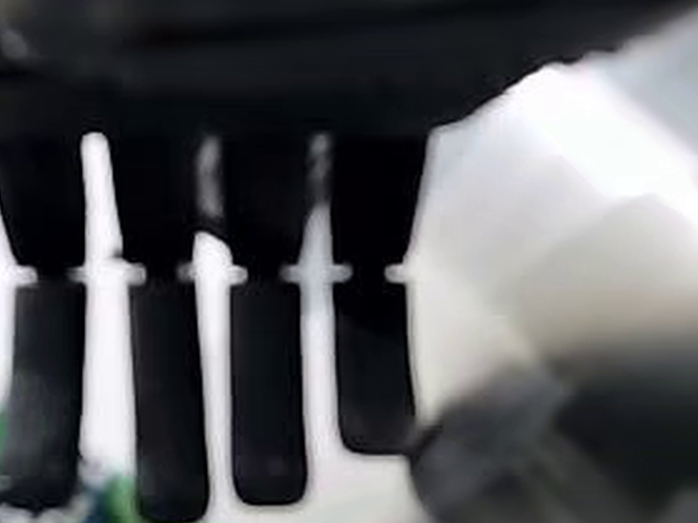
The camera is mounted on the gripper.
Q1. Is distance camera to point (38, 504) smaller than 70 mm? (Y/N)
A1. N.

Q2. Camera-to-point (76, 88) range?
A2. It's roughly 61 mm from the lens.

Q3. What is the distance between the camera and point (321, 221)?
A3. Estimated at 126 mm.

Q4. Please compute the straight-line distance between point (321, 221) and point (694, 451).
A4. The distance is about 132 mm.

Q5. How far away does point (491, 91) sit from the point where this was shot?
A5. It's roughly 65 mm from the lens.

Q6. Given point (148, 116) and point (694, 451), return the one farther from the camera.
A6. Farther: point (694, 451)

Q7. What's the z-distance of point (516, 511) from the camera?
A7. About 202 mm.

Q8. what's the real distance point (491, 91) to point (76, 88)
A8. That's roughly 34 mm.

